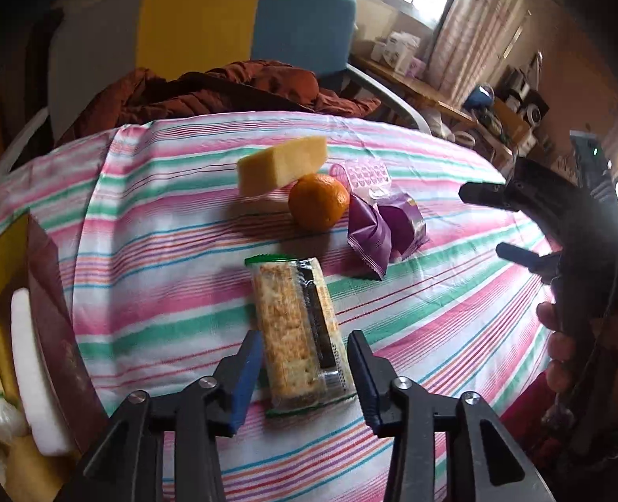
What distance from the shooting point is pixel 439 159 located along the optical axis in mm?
410

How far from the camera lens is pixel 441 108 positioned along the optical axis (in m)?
0.77

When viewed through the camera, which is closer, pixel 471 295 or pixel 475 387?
pixel 475 387

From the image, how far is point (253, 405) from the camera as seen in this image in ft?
0.41

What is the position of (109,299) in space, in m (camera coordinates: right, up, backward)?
(-0.154, -0.034, -0.139)

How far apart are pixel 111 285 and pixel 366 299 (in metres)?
0.21

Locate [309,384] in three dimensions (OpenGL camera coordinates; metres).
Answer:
(0.000, -0.066, -0.108)

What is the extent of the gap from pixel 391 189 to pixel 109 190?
1.084 feet

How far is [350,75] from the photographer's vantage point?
750mm

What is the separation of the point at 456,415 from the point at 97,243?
0.855 ft

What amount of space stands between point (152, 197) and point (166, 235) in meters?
0.05

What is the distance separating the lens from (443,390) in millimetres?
157

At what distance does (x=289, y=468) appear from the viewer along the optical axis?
104 millimetres

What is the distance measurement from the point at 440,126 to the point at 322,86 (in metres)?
0.55

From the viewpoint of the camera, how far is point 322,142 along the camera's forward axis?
211mm

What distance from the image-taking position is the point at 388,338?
0.17m

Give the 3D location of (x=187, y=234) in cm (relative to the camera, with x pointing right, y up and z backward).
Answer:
(-9.8, 1.5, -18.0)

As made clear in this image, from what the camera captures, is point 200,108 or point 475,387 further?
point 200,108

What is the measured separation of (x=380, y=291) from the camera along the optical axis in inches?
7.85

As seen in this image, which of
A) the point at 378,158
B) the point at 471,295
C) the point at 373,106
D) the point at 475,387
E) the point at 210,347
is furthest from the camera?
the point at 373,106

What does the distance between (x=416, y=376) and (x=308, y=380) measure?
10.6 cm

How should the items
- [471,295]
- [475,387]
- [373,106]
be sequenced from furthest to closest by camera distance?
[373,106] → [471,295] → [475,387]

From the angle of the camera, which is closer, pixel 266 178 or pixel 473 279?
pixel 266 178
